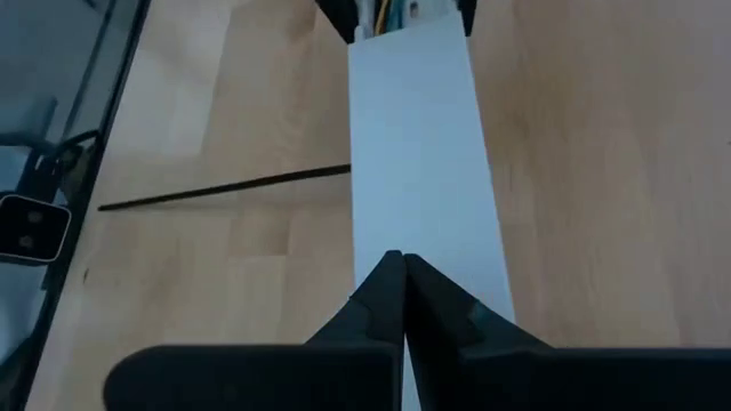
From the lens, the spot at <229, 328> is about 0.23 m away.
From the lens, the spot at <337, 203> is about 0.23 m away.
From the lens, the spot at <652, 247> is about 0.16 m away.
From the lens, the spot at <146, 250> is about 0.29 m away.
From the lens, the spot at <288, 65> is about 0.30 m away.
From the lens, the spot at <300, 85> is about 0.29 m away.
